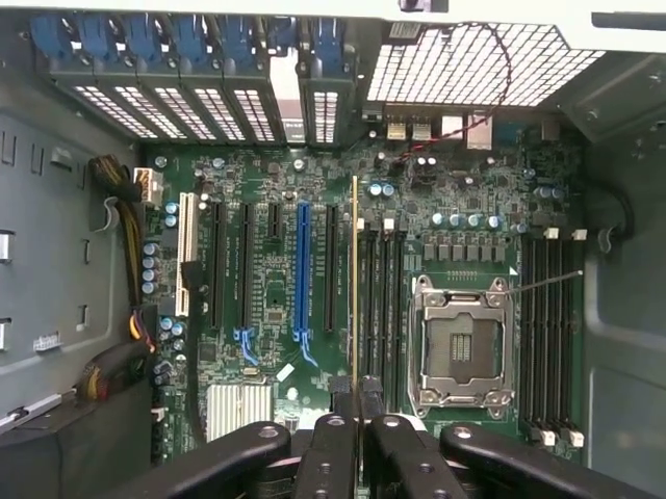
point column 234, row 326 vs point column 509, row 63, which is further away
Point column 234, row 326 is more distant.
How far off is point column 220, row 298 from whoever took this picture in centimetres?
It's about 29.2 centimeters away.
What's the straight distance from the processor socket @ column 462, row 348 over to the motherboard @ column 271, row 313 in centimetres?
Just about 14.0 centimeters.
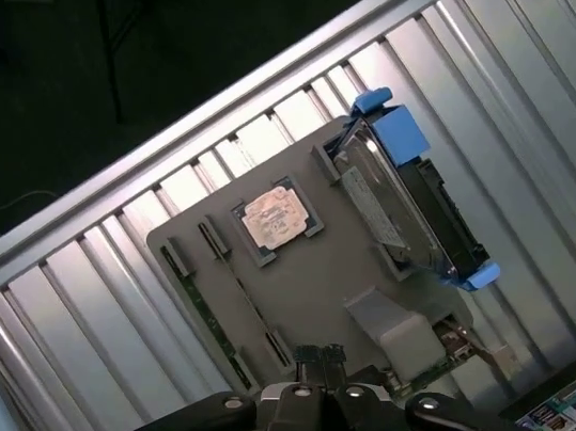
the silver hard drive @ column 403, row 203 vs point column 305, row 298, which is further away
Point column 305, row 298 is more distant.
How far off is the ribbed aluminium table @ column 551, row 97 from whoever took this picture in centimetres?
It's about 37.5 centimeters away.
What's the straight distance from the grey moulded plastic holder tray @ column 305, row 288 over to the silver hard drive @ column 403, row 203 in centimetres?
Just about 16.2 centimeters.
